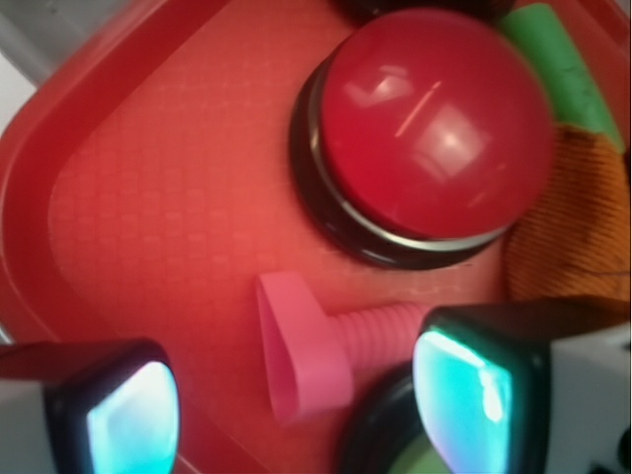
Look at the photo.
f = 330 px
Question: Guess how far the funnel located at [308, 345] is from the lens.
Answer: 7.6cm.

Question: Is the point at [139, 170] set back farther from the camera than the point at [277, 296]? Answer yes or no.
Answer: Yes.

Question: What's the depth of the point at [187, 163] in this frame?
Answer: 12.0cm.

Question: Of the two, the point at [206, 286] and the point at [600, 48], which one is farther back?
Answer: The point at [600, 48].

Question: What is the range offset of the point at [527, 280] behind the point at [603, 268]?
Answer: 2.1cm.

Question: Any idea how far the funnel located at [308, 345] is from the point at [187, 163]?
Answer: 8.2cm.

Question: Give the 3D distance separating the point at [277, 296] and the point at [603, 268].
Answer: 9.4cm.

